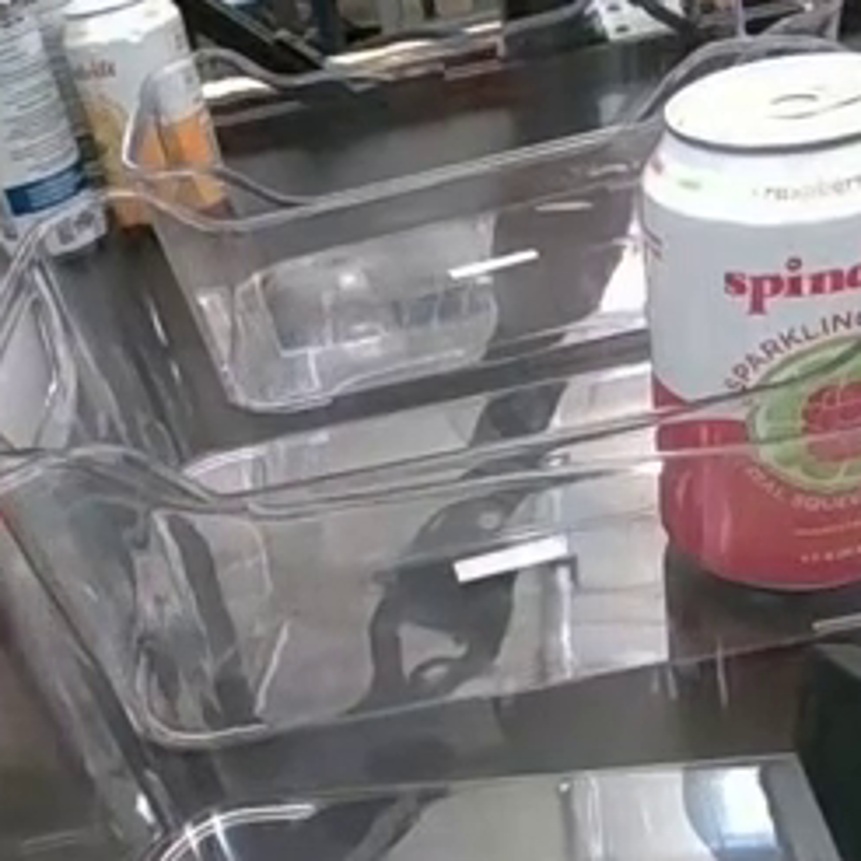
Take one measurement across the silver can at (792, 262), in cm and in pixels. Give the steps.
Real span: about 12.8 cm
Opposite edges: (766, 584), (810, 54)
Span in the image = sqrt((810 - 766)^2 + (584 - 54)^2) = 532 px
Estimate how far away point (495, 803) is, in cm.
27.3
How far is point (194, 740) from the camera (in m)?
0.313
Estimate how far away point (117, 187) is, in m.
0.612
